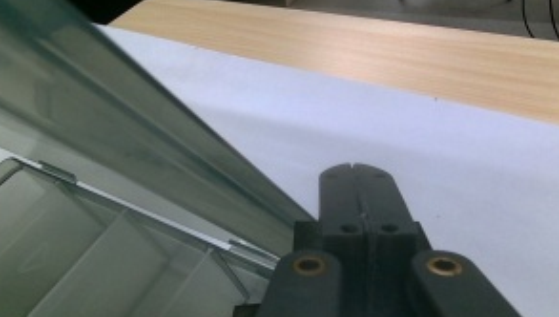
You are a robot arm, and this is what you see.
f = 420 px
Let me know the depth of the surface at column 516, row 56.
26.7 cm.

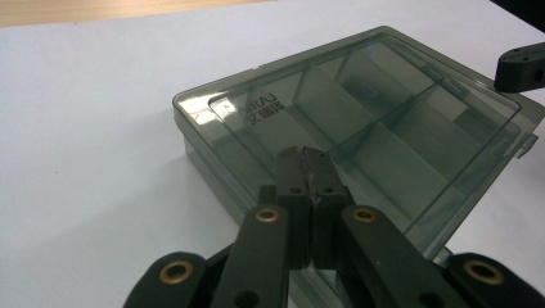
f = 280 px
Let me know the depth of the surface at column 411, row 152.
16.3 cm.

